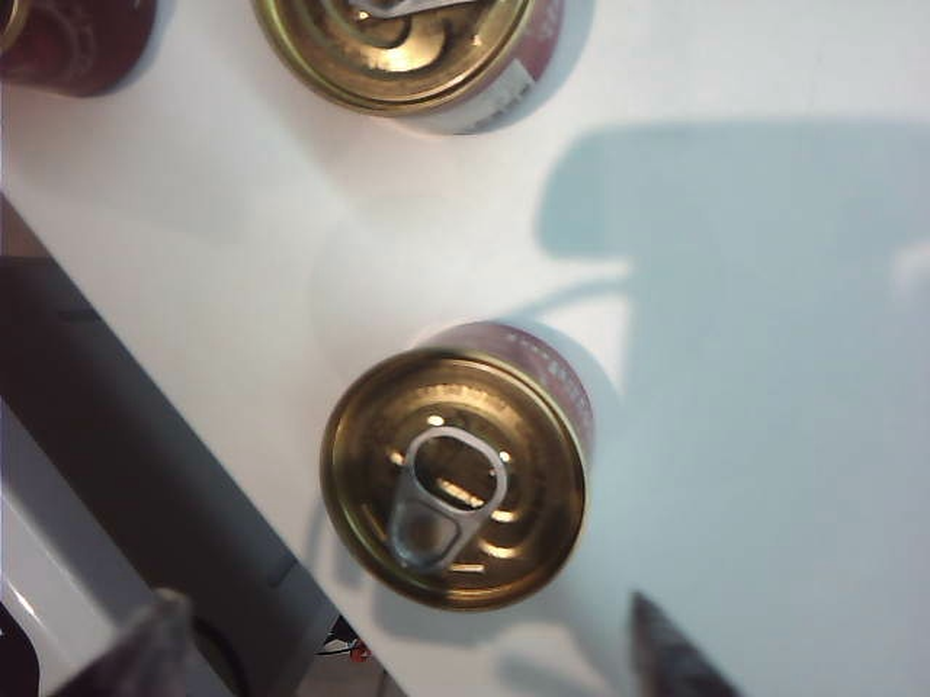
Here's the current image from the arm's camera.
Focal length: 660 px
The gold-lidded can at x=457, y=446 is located 0.03 m from the end effector's fingertips.
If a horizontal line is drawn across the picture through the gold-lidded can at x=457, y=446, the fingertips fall below it.
